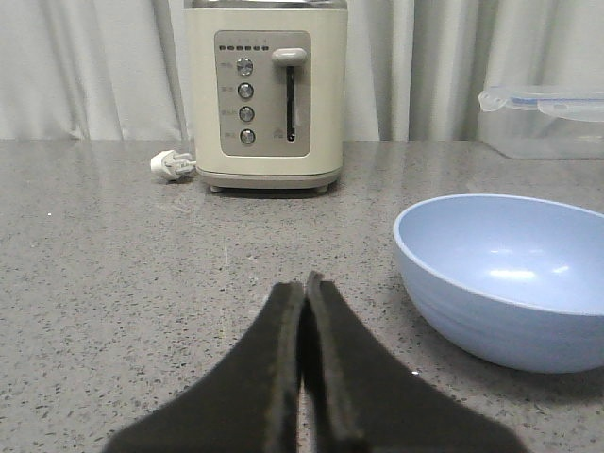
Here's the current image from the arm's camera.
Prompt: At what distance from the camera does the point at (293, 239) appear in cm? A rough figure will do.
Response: Around 37 cm

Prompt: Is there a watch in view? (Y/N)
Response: N

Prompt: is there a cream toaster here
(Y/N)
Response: Y

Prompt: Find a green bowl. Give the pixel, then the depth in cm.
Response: Green bowl not found

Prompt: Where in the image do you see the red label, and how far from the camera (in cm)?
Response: Not in view

